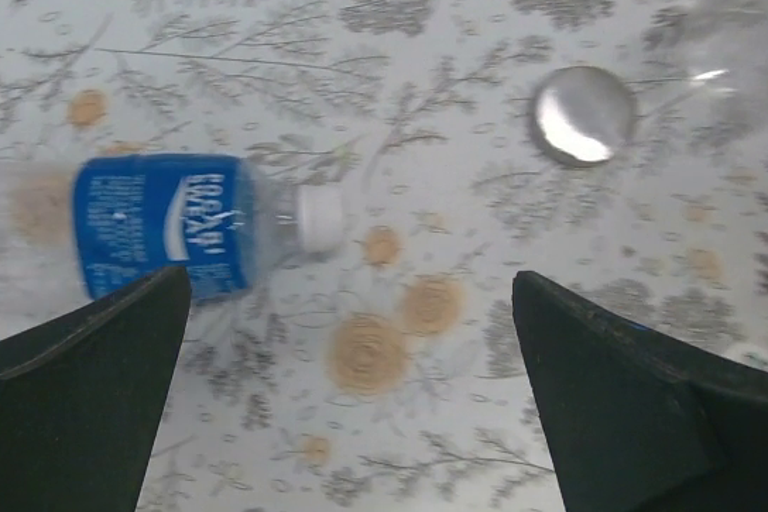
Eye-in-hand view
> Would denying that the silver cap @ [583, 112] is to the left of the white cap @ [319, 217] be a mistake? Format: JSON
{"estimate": "no"}
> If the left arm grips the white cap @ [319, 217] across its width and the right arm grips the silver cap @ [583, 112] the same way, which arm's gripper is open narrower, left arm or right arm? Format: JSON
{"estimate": "left arm"}
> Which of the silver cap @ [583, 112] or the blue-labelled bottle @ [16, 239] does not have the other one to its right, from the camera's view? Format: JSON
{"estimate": "the silver cap"}
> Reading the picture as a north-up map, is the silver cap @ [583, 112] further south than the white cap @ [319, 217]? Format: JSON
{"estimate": "no"}
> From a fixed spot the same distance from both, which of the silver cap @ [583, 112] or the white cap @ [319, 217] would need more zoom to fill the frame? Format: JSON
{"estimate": "the white cap"}
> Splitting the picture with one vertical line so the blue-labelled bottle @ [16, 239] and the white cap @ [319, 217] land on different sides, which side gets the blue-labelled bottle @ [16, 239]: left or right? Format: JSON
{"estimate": "left"}
